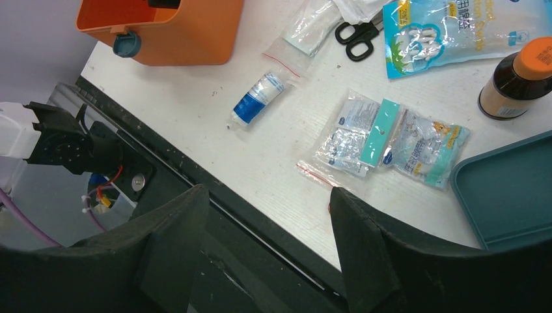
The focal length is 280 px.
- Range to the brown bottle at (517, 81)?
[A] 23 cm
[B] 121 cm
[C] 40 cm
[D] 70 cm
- [A] 23 cm
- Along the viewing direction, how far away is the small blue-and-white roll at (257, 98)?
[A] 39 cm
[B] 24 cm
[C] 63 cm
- [A] 39 cm
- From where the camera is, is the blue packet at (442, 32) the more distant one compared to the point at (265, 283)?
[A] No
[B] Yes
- [A] No
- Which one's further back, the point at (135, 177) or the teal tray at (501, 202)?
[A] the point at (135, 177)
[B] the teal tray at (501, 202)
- [A] the point at (135, 177)
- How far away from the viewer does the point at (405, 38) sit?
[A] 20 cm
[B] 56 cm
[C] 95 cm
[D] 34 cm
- [D] 34 cm
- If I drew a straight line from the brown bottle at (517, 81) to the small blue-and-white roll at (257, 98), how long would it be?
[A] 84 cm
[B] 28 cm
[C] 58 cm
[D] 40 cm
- [B] 28 cm
